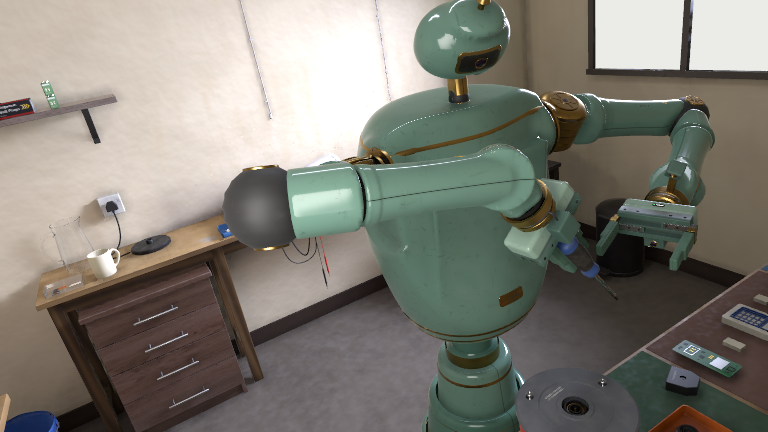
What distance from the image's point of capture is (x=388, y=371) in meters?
2.315

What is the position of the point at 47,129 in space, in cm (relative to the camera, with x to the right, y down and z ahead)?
(-132.9, -34.2, 197.3)

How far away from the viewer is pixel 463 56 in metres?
0.794

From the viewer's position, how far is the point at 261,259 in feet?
8.437

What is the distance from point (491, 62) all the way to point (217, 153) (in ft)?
5.824

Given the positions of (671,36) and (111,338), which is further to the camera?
(671,36)

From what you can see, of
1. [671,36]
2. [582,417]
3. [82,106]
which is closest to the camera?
[582,417]

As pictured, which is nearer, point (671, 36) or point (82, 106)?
point (82, 106)

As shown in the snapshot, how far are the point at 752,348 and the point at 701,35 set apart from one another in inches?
68.23

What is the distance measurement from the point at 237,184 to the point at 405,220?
0.406 meters

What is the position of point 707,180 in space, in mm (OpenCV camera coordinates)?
(1552, -170, 2395)

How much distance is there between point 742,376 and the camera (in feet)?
3.076

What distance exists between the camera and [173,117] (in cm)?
219.0

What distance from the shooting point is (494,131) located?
89.0 centimetres

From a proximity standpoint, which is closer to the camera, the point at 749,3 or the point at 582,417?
the point at 582,417

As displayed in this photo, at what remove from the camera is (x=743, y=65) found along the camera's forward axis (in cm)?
209.7

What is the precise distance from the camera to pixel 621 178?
9.215 feet

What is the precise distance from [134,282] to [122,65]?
88.7cm

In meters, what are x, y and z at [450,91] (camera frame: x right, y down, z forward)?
(0.122, -0.228, 0.914)

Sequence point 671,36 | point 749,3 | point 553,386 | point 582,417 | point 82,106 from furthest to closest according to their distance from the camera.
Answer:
point 671,36 > point 749,3 > point 82,106 > point 553,386 > point 582,417

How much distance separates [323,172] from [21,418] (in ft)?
7.401

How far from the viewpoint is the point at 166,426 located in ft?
7.215

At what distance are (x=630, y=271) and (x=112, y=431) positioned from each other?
2.607 m
